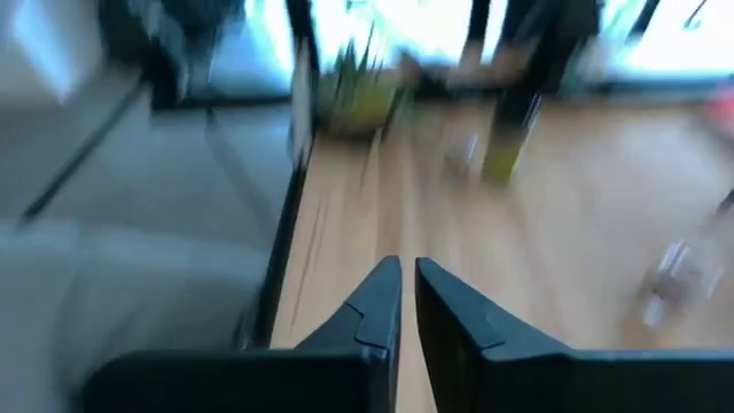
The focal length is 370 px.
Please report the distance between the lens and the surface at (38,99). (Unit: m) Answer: around 2.112m
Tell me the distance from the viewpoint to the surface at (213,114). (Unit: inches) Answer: around 23.8in
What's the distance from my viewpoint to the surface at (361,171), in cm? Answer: around 49.6cm
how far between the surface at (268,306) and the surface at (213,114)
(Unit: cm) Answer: around 37.7cm
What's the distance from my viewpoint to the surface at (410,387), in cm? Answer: around 31.3cm
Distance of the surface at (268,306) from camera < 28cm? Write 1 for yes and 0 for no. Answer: 0
